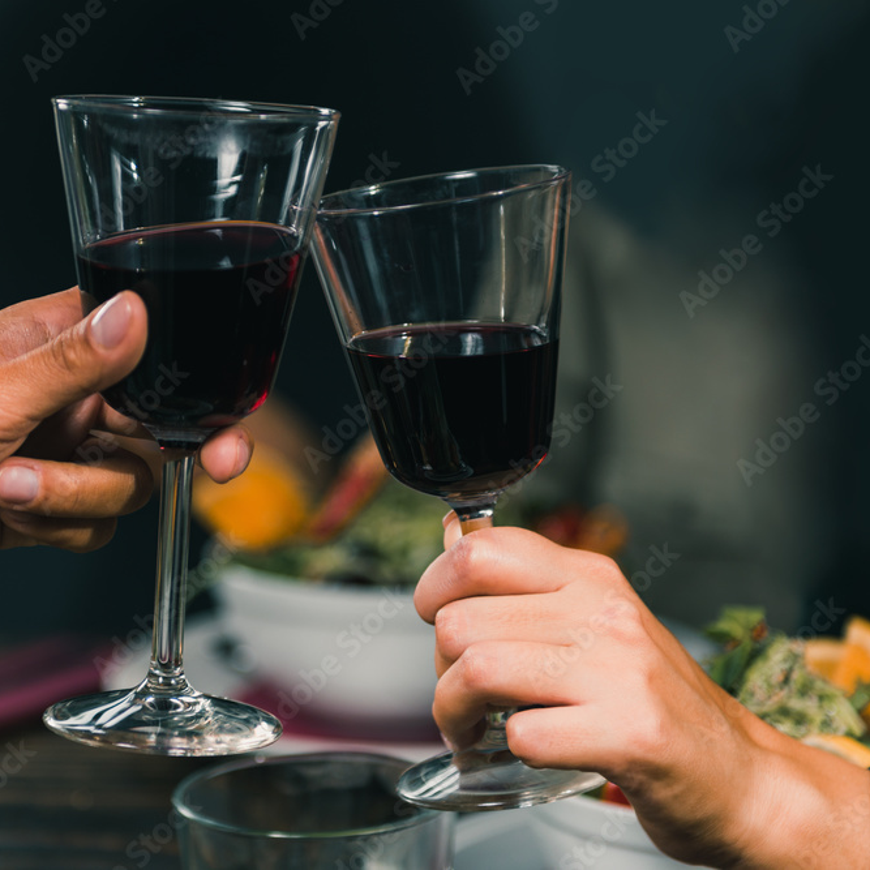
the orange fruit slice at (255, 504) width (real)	5.3 centimetres
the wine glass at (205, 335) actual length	16.9 centimetres
